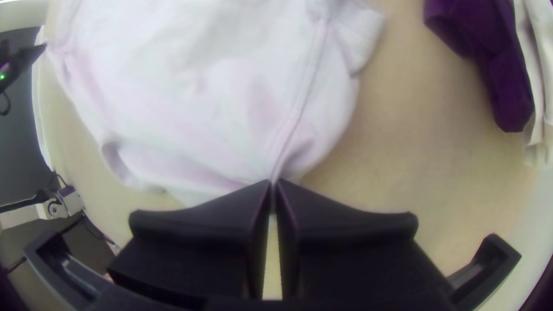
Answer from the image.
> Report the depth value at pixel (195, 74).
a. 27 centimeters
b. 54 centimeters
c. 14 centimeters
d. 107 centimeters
c. 14 centimeters
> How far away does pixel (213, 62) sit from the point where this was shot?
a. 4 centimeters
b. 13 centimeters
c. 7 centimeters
b. 13 centimeters
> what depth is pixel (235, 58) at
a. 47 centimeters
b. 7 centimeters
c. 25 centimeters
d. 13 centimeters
d. 13 centimeters
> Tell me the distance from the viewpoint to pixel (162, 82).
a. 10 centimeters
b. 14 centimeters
b. 14 centimeters
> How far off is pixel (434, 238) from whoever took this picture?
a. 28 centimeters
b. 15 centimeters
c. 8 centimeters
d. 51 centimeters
b. 15 centimeters
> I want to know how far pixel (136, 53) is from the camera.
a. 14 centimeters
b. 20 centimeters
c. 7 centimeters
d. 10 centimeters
a. 14 centimeters
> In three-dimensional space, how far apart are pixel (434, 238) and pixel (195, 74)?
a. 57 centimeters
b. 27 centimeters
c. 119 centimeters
b. 27 centimeters
